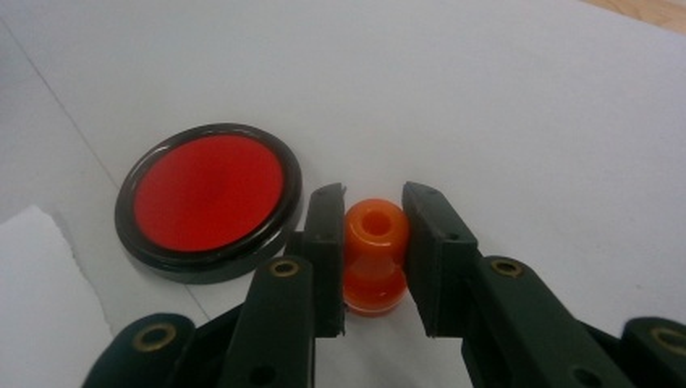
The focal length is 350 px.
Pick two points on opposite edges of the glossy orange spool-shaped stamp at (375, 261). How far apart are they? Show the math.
Physical size ≈ 3.2 cm
Endpoints: (374, 314), (377, 200)
Apparent size = √((377 − 374)² + (314 − 200)²) = 114 px
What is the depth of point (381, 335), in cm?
10.9
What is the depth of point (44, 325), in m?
0.113
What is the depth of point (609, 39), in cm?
20.8
